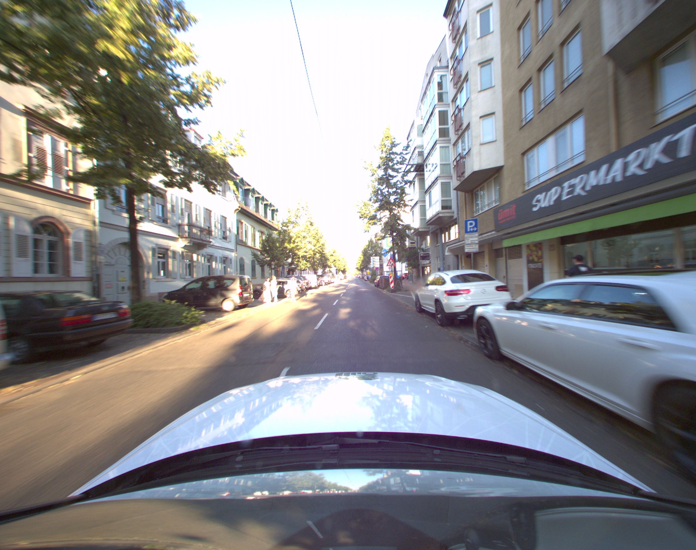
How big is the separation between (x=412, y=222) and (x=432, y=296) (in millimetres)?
21719

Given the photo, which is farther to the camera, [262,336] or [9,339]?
[262,336]

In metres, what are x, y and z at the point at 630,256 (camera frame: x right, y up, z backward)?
(8.23, 0.50, -7.73)

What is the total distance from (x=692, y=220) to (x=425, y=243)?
22.8 m

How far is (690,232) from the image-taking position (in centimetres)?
961

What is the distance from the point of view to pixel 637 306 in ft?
7.73

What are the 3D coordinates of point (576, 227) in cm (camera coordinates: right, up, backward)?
(657, 134, -766)

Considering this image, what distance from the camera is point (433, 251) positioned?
84.9ft

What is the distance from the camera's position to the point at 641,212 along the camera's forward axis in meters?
5.91

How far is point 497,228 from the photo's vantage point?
1138 cm

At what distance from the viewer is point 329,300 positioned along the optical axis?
16184 mm

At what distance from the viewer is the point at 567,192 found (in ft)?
24.9

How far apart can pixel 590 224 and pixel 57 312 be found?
507 inches

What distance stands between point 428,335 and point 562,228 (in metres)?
5.71

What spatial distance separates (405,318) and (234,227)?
22.9m

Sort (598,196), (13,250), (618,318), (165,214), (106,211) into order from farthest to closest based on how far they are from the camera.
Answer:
(165,214)
(106,211)
(13,250)
(598,196)
(618,318)

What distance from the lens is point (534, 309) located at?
141 inches

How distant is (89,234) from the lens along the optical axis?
11949 mm

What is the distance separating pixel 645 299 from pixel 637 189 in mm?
5573

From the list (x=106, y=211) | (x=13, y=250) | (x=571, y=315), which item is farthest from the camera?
(x=106, y=211)

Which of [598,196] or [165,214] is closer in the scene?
[598,196]

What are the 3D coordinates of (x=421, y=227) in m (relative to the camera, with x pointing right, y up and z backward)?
(6.91, 4.56, -26.12)

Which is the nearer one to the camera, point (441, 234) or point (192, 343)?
point (192, 343)
